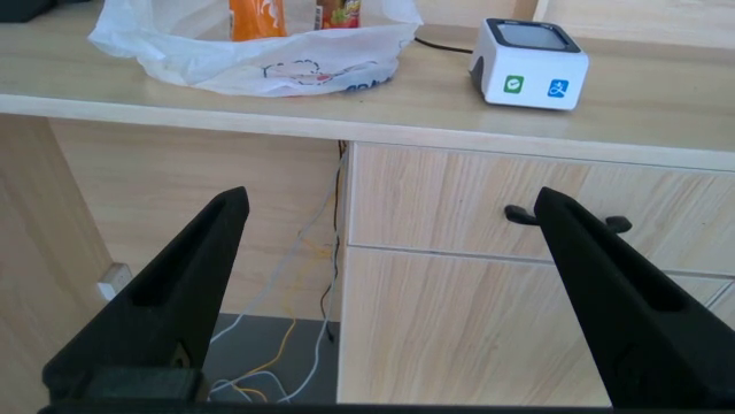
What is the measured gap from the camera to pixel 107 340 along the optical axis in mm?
70

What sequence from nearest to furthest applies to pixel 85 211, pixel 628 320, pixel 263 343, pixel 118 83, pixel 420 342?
pixel 628 320
pixel 118 83
pixel 420 342
pixel 85 211
pixel 263 343

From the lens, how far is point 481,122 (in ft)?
1.196

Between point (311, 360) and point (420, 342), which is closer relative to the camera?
point (420, 342)

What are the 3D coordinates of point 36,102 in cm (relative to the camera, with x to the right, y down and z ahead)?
(-32.3, -11.2, 36.5)

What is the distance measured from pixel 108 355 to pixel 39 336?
47.27 inches

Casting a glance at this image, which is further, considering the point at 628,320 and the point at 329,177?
the point at 329,177

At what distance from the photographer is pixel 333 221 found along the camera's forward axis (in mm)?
1001

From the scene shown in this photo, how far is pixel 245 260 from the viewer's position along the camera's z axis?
3.697 ft

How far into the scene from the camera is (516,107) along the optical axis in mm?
397

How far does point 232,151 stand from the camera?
0.896 meters

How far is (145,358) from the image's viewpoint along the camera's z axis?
69 mm

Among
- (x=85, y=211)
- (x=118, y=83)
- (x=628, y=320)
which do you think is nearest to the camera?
(x=628, y=320)

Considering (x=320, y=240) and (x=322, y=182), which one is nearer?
(x=322, y=182)

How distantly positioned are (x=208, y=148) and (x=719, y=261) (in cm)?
94.1

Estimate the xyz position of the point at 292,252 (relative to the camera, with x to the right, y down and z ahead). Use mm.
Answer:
(-213, 104, 1087)

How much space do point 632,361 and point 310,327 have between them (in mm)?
1206

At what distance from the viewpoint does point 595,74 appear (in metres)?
0.474

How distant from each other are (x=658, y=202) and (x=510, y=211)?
155 millimetres

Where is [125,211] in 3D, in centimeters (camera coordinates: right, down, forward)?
(-67.0, -1.6, 104.2)

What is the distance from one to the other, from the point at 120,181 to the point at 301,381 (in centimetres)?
75.0

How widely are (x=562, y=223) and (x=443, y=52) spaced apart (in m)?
0.466

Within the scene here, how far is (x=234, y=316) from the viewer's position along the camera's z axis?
124.6 cm
